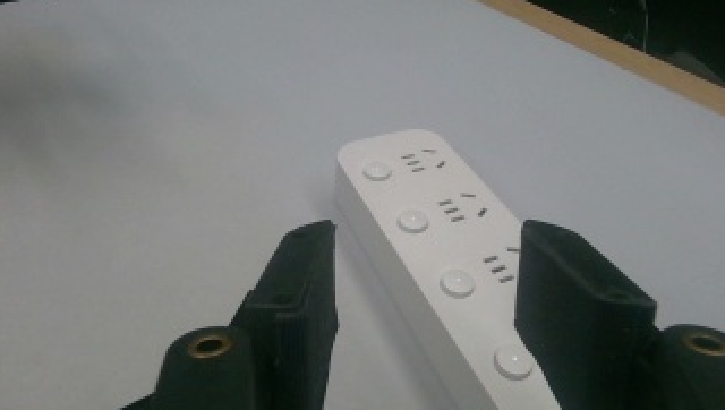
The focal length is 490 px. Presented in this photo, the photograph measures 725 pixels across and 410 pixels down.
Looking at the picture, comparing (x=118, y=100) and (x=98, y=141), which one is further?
(x=118, y=100)

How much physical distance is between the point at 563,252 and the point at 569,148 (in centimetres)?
28.6

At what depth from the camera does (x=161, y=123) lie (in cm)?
34.8

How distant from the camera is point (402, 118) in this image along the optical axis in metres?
0.366

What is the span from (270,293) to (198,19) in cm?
46.6

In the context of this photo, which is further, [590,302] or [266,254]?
[266,254]

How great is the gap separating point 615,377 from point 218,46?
43.3 cm

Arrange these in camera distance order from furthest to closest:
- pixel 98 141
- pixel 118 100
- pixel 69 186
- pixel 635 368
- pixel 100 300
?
1. pixel 118 100
2. pixel 98 141
3. pixel 69 186
4. pixel 100 300
5. pixel 635 368

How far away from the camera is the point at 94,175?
303mm

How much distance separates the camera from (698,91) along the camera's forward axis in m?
0.439

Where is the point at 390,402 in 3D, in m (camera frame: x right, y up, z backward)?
(0.012, -0.083, -0.203)

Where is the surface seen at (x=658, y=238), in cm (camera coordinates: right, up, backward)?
(17.4, -2.0, -28.2)

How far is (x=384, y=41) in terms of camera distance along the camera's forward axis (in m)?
0.463

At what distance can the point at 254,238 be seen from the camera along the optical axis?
0.269m

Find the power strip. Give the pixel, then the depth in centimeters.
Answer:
(406,184), 26.0 centimeters

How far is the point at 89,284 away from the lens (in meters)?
0.242

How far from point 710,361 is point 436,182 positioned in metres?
0.202

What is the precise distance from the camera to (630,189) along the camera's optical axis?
0.315m
